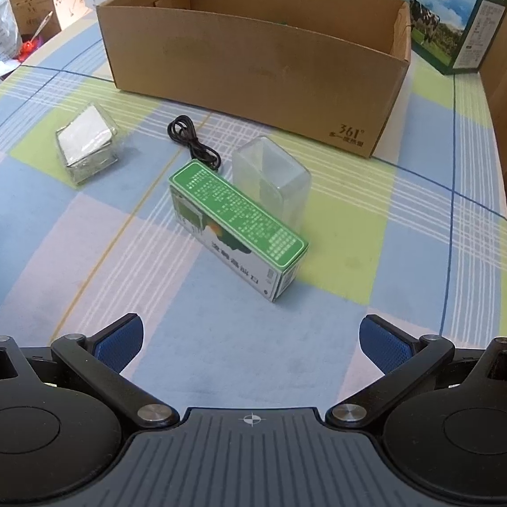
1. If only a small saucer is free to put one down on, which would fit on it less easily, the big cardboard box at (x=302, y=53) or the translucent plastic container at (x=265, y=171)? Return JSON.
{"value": "the big cardboard box"}
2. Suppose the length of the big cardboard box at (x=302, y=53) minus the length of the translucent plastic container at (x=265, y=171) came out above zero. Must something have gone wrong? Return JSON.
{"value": "no"}
